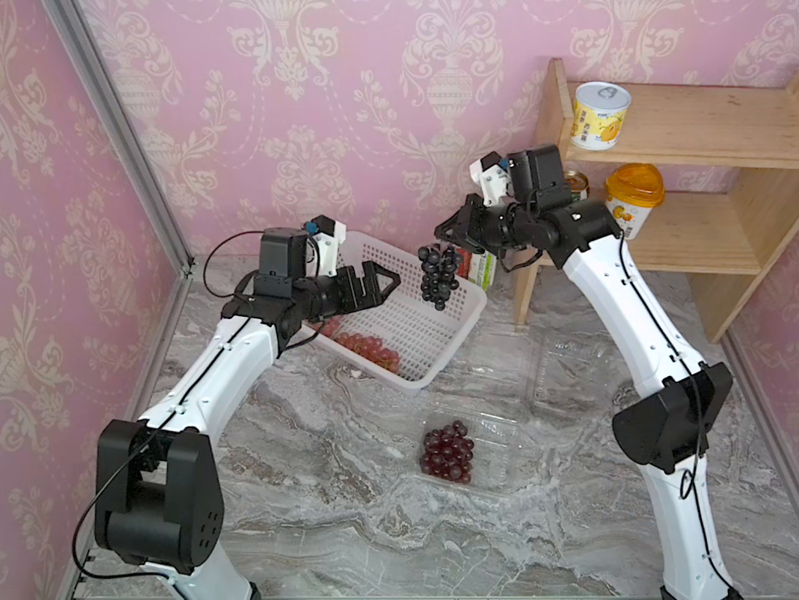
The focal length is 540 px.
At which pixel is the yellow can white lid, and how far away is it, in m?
(599, 110), 0.728 m
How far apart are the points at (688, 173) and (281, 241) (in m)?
0.852
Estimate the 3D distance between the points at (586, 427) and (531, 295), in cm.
25.7
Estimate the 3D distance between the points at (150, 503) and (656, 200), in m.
0.825
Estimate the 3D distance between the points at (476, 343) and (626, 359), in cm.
49.1
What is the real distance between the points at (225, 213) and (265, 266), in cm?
56.3
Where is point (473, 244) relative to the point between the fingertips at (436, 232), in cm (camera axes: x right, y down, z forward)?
4.9, 2.8, -8.3
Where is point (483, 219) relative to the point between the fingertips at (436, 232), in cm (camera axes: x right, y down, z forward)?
6.2, -0.4, -9.1
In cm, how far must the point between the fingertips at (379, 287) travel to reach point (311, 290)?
15.3
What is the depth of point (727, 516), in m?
0.872
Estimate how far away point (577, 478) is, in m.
0.909
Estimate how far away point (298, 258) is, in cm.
70.0
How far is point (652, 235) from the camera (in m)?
0.965
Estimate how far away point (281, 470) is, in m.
0.920
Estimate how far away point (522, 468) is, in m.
0.921
